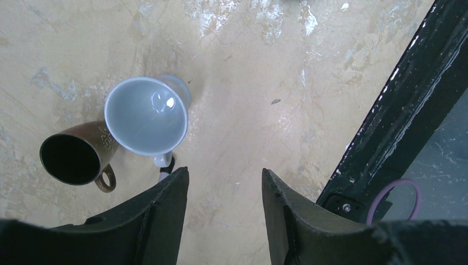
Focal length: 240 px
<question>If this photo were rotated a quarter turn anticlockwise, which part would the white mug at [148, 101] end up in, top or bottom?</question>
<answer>bottom</answer>
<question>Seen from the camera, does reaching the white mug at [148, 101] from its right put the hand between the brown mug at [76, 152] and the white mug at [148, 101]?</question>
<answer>no</answer>
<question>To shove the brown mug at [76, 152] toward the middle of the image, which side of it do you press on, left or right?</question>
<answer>left</answer>
